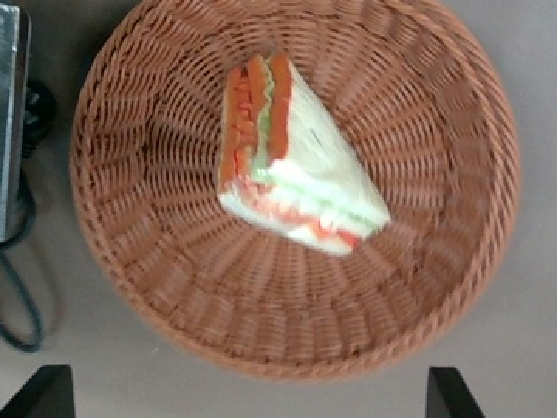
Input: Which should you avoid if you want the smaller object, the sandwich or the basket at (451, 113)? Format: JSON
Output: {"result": "the basket"}
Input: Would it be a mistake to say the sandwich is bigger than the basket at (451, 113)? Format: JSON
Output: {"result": "yes"}
